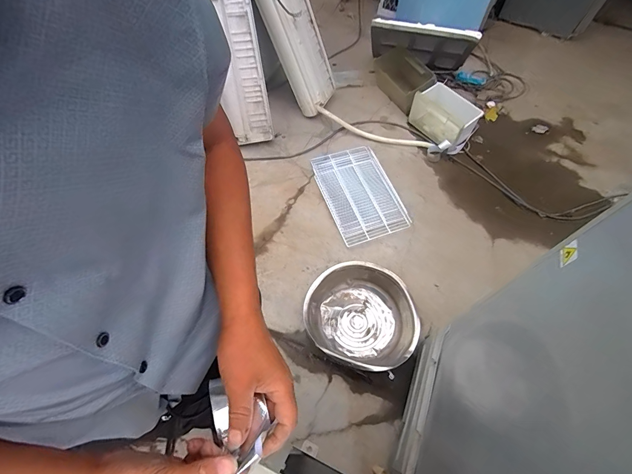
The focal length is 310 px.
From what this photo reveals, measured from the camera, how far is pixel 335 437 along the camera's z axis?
3.889ft

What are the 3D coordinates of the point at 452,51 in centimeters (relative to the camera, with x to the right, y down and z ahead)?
(99.9, -134.4, 225.9)

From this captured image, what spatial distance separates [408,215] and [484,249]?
16.98 inches

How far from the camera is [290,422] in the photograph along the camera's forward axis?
33.9 centimetres

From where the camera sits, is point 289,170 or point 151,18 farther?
point 289,170

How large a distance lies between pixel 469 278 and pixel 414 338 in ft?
1.64

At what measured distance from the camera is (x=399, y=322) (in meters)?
1.30

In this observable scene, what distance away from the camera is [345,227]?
163.5 centimetres

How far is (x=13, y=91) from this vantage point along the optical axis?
0.16 meters

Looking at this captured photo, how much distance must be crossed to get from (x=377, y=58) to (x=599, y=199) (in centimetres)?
165.3

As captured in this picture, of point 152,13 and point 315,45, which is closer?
point 152,13

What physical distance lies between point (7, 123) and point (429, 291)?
1.50 meters

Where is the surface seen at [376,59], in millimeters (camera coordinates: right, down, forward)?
(432, -1237, 2203)

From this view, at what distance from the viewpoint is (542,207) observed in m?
1.89

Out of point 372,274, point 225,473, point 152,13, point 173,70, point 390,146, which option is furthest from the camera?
point 390,146

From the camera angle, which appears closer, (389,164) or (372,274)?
(372,274)

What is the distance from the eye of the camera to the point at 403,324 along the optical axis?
126.5 centimetres

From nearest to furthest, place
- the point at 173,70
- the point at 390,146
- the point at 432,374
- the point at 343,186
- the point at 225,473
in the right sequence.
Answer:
the point at 173,70 < the point at 225,473 < the point at 432,374 < the point at 343,186 < the point at 390,146

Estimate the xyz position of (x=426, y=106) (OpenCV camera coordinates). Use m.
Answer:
(0.662, -0.769, 1.844)

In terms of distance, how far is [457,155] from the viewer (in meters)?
1.92

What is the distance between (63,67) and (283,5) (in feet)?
6.06

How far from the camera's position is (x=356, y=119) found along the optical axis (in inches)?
81.47

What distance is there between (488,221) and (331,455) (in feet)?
4.66
